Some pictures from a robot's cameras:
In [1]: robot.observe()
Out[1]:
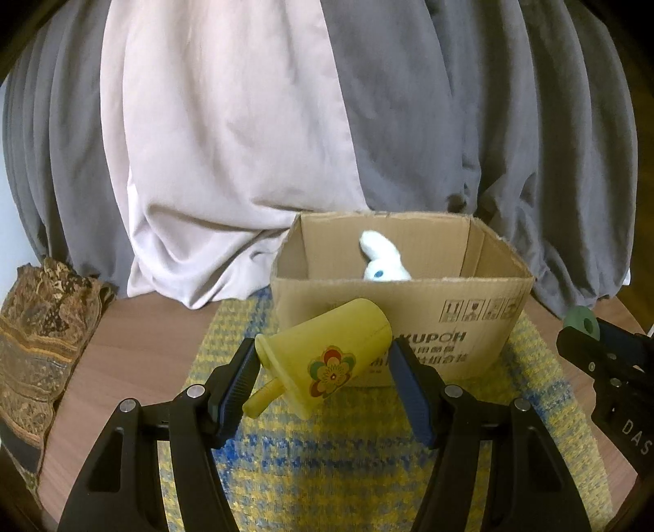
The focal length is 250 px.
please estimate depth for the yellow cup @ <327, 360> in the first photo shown Approximately 0.093m.
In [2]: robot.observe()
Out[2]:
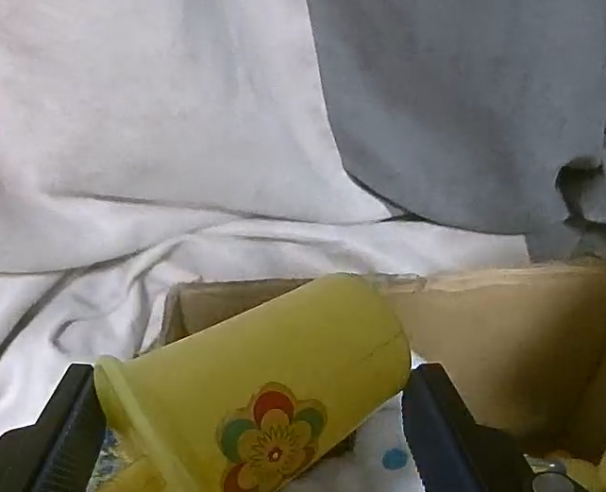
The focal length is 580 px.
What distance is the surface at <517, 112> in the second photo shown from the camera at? Approximately 0.333m.
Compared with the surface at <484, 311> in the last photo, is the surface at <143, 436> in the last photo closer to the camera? Yes.
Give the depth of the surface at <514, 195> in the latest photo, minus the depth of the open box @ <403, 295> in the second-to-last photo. 0.211m.
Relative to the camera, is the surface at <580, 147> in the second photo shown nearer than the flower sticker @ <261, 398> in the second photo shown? No.
